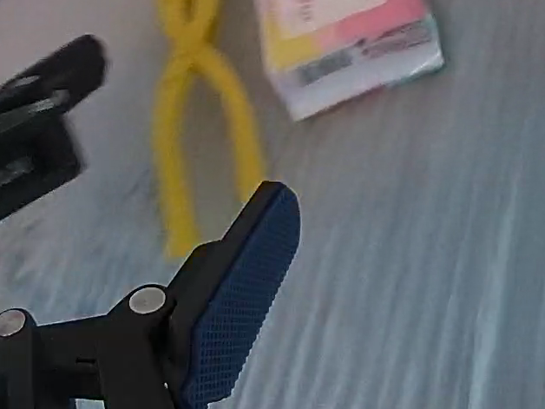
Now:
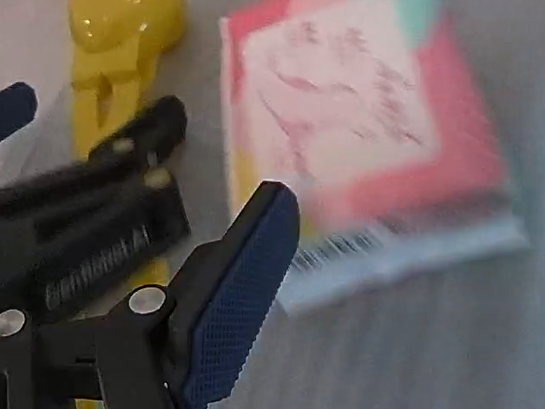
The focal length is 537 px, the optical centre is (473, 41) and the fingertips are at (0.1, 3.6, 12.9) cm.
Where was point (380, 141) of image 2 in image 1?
out of view
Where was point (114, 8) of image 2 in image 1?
out of view
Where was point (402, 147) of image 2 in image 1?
[366, 0]
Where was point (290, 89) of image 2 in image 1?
out of view
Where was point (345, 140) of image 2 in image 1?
[333, 0]
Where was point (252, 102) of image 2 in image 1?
out of view
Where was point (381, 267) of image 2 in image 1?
[354, 83]
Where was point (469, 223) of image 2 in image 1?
[409, 48]
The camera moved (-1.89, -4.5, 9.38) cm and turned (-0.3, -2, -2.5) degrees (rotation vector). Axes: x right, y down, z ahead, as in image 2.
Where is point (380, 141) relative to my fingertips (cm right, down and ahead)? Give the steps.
Match in image 1: out of view, so can't triangulate
Depth by eye ≈ 12.7 cm
Right of the camera = (x - centre x) · depth / focal length = (380 - 473) · 12.7 / 537 = -2.2 cm
Down from the camera = (y - centre y) · depth / focal length = (141 - 41) · 12.7 / 537 = 2.4 cm
Offset = (right, down, depth) - fingertips = (-2.2, 2.4, 12.7) - (0.1, 3.6, 12.9) = (-2.3, -1.2, -0.2) cm
Between the fingers? maybe
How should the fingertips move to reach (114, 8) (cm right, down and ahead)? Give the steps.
Match in image 1: out of view, so can't triangulate
Depth by eye ≈ 16.0 cm
Right of the camera ≈ -12.9 cm
Down from the camera ≈ -1.2 cm
Offset = (right, down, depth) - fingertips = (-12.9, -1.2, 16.0) - (0.1, 3.6, 12.9) = (-13.0, -4.8, 3.1) cm
Between the fingers? no
